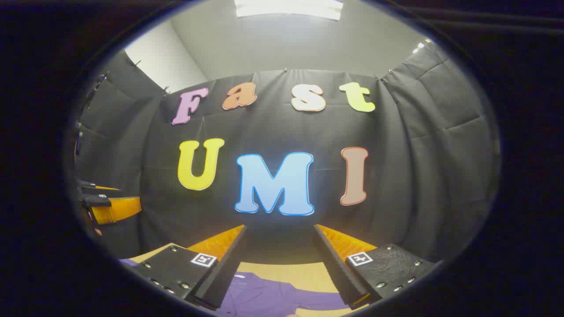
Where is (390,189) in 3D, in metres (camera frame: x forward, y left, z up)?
(0.601, -0.598, -0.176)

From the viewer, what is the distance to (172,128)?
731 millimetres

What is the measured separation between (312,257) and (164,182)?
97.3 cm

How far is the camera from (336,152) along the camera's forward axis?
67.7 cm

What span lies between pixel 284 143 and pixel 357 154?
393 mm

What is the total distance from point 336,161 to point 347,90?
0.62 meters

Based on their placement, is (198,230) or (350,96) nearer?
(198,230)

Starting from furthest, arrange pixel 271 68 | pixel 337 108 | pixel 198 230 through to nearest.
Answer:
pixel 271 68, pixel 337 108, pixel 198 230

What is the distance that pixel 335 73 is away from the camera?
0.88 m

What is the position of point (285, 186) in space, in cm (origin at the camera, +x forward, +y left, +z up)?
(63.0, -1.2, -12.8)

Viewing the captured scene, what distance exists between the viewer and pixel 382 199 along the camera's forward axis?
60.2 cm

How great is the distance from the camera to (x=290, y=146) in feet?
2.27

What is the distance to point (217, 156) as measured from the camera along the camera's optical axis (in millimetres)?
703

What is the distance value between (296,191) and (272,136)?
1.100 ft

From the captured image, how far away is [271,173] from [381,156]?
24.37 inches

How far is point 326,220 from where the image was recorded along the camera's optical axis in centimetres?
59.3

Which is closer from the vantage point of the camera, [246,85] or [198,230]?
[198,230]

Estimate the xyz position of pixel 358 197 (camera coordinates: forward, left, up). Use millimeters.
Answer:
(618, -380, -203)

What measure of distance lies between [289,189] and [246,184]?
8.18 inches

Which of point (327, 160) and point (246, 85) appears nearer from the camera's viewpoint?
point (327, 160)

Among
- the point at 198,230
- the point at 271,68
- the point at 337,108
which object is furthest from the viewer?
the point at 271,68

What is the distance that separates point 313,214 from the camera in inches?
23.70

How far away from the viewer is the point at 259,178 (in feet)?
2.14
